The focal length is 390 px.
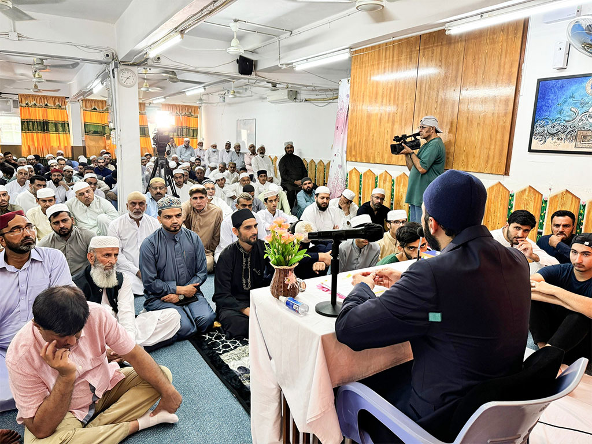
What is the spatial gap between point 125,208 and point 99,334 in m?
5.54

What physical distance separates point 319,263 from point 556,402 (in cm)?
178

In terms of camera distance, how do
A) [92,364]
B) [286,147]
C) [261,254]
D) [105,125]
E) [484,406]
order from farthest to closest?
[105,125]
[286,147]
[261,254]
[92,364]
[484,406]

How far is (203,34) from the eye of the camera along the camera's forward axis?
682 cm

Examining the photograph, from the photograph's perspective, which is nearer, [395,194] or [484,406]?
[484,406]

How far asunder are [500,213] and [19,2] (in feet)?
22.6

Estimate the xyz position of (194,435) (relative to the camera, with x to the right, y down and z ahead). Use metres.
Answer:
(-0.59, 1.24, 2.24)

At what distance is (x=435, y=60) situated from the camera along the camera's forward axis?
4.81 metres

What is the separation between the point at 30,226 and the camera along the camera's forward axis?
2678 millimetres

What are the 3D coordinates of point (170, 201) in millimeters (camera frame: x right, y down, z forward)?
(-1256, -205, 3848)

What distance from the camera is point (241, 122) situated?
537 inches

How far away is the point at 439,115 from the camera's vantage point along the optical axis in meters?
4.84

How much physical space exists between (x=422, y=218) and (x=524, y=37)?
3.55m

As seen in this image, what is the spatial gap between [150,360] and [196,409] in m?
0.54

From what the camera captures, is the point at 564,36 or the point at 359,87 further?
the point at 359,87

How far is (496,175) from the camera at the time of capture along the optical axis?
14.2 feet

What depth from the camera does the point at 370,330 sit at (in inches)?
54.8

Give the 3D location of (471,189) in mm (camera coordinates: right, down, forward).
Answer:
(625, -114, 1373)

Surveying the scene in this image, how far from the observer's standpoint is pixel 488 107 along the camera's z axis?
432 cm

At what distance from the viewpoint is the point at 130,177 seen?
6.88 metres

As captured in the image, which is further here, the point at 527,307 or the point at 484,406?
the point at 527,307

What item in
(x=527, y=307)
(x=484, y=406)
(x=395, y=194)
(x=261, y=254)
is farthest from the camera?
(x=395, y=194)

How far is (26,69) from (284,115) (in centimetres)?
679
